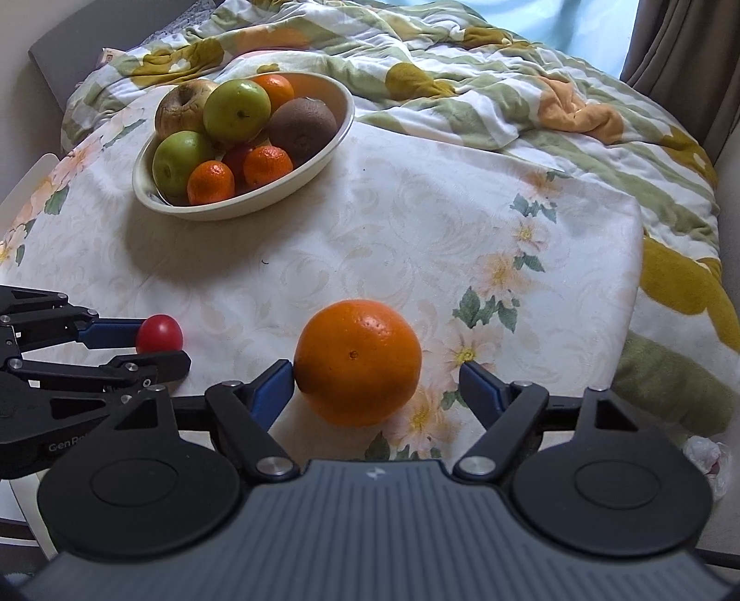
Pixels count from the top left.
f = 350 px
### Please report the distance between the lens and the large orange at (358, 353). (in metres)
Depth: 0.119 m.

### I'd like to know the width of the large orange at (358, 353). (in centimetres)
Looks like 4.8 cm.

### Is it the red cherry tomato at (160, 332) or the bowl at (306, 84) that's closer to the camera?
It looks like the red cherry tomato is nearer.

